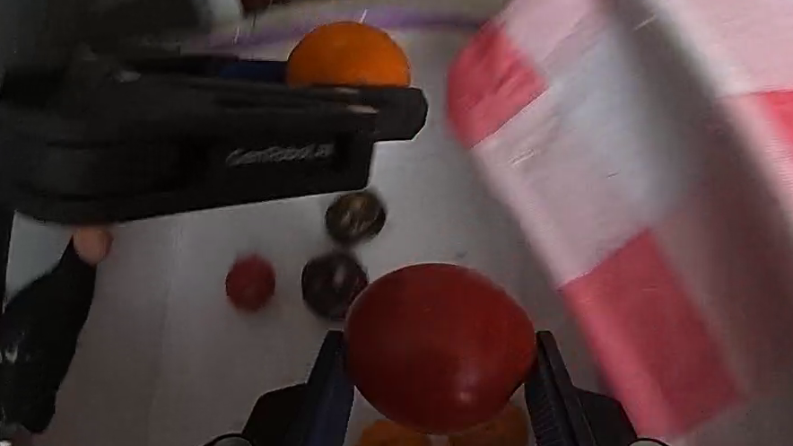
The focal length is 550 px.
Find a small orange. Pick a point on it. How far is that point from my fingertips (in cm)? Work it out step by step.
Where the fingertips would meet: at (441, 362), depth: about 12.9 cm
Small orange: at (342, 52), depth: about 18.5 cm
Ahead = object depth - fingertip depth = 18.5 - 12.9 = 5.6 cm
Right of the fingertips: about -3.4 cm
Down from the fingertips: about -9.2 cm
Distance = sqrt(ahead^2 + right^2 + down^2) = sqrt(5.6^2 + (-3.4)^2 + (-9.2)^2) = 11.3 cm
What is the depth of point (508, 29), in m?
0.182
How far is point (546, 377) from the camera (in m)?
0.099
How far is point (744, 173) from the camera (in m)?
0.110
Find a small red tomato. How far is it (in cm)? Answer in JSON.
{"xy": [252, 275], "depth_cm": 33.2}
